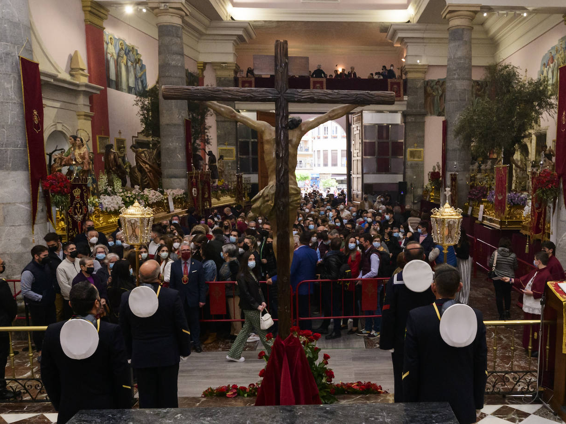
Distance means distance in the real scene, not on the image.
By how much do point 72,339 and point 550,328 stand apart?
4.70 m

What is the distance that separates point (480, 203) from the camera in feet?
47.7

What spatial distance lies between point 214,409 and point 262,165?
23123 millimetres

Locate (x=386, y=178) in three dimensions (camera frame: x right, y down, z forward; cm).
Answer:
(531, -170, 2514)

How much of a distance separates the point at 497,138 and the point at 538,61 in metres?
6.53

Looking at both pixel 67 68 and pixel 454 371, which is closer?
pixel 454 371

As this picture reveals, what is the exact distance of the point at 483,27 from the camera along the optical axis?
77.1ft

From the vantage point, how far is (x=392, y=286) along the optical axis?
14.7 ft

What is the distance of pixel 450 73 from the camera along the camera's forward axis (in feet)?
51.1

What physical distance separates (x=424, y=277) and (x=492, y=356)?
129 inches

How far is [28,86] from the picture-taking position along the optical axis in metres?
7.62

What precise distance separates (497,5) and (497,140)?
179 inches

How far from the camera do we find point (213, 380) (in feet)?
19.5

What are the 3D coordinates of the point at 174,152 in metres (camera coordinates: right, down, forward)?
(-3.48, -1.89, 15.58)

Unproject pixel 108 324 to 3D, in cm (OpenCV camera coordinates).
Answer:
(-122, 78, 339)

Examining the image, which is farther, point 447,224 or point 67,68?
point 67,68

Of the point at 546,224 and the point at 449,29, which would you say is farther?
the point at 449,29

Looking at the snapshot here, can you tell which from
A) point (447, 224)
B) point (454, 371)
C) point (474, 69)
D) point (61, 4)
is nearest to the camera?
point (454, 371)

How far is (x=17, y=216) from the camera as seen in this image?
25.4 feet

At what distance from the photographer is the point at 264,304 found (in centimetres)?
629

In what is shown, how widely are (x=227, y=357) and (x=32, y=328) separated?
2.50 meters

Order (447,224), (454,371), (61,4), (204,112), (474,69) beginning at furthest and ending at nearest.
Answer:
(474,69), (204,112), (61,4), (447,224), (454,371)

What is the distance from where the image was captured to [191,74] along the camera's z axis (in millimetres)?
20990
